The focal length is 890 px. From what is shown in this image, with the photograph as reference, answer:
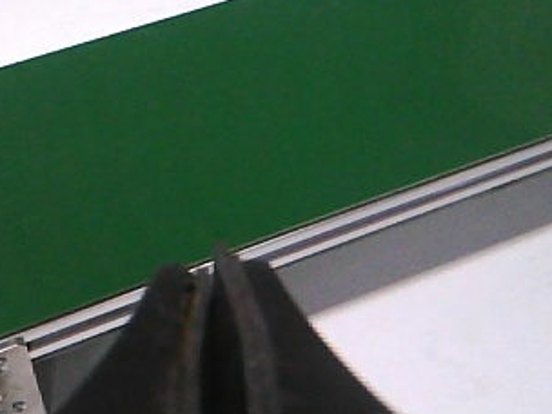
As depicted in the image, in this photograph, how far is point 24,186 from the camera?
1.260 feet

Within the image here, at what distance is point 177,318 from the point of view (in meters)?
0.103

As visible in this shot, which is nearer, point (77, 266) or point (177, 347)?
point (177, 347)

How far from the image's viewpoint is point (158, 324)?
0.101 metres

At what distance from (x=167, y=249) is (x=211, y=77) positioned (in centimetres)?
10.2

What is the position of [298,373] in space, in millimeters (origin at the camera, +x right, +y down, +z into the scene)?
(2, 16, 90)

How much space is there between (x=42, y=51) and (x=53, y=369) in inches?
8.60

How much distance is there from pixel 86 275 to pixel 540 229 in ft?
0.760

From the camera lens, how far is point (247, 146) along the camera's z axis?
400mm

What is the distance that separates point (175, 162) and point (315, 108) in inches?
2.81

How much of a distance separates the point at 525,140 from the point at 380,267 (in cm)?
9.4

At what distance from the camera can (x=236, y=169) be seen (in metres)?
0.391

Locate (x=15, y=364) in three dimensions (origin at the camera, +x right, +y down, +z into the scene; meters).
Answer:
(-0.101, 0.061, 0.347)

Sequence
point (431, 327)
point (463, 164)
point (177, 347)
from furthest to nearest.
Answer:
point (431, 327) → point (463, 164) → point (177, 347)

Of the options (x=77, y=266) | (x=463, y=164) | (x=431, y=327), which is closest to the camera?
(x=77, y=266)

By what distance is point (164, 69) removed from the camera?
43.0 cm

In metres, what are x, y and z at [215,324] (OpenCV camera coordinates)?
(-0.008, 0.015, 0.118)

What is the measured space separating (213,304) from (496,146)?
0.302 metres

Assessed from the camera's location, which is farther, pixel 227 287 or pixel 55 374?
pixel 55 374

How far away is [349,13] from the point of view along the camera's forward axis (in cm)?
45.5

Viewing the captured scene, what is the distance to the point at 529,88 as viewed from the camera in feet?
1.385

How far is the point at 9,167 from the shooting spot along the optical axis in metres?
0.390

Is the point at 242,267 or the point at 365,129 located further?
the point at 365,129
